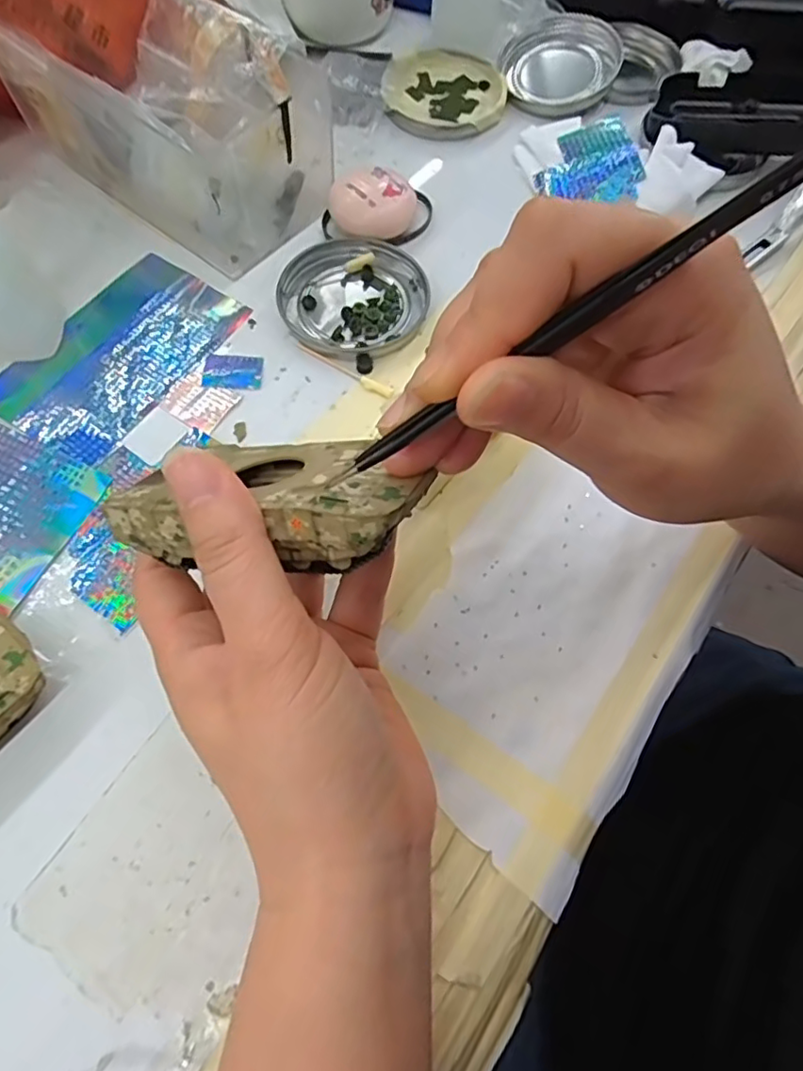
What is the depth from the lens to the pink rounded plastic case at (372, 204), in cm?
34.2
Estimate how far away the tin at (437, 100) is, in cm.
39.9
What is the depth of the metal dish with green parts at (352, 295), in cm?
32.7
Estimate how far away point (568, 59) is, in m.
0.394
